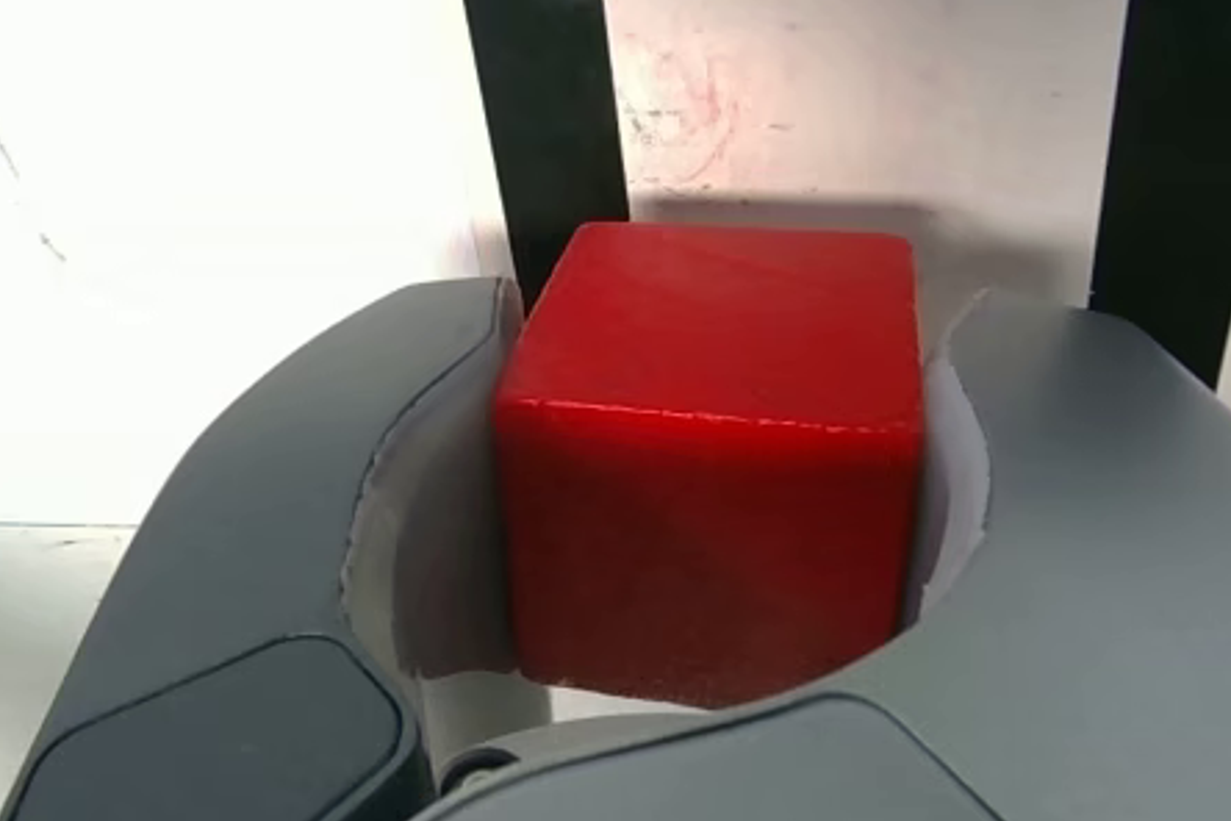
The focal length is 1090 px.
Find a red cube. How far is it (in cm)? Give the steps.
Location: (708, 450)
Endpoints: (497, 464), (921, 464)
Size in the image = 921 − 497 = 424 px
Physical size ≈ 4.0 cm
Depth = focal length × physical size / size in the image = 1090 × 4.0 / 424 = 10.3 cm
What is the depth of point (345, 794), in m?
0.065
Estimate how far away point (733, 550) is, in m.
0.106
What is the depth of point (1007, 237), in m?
0.144
